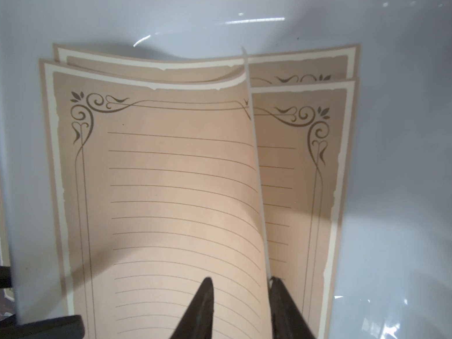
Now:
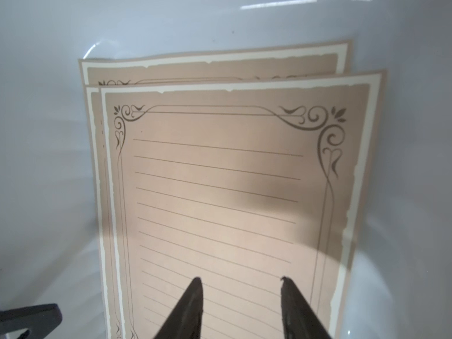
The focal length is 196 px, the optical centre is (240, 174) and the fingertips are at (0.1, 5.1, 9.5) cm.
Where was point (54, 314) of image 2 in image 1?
[78, 327]
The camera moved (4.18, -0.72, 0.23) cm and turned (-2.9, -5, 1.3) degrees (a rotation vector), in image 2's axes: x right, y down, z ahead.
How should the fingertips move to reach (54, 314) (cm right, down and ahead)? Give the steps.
Same point in image 1: (78, 327)
Lens distortion: small
Without the rotation = (78, 327) rotated by (2.9, 5, -1.3) degrees = (113, 306)
Disparity in x = 113 - 54 = 59 px
Pixels from centre = 113 - 240 = -127 px
Depth = (focal length * move right - pixels from centre * move ahead) / disparity = (196 * 4.18 - (-127) * 0.23) / 59 = (819.28 - (-29.21)) / 59 = 848.49 / 59 = 14.4 cm
Right of the camera ≈ -13.7 cm
Down from the camera ≈ 9.6 cm
Offset = (right, down, depth) - fingertips = (-13.7, 9.6, 14.4) - (0.1, 5.1, 9.5) = (-13.8, 4.5, 4.9) cm
Between the fingers? no
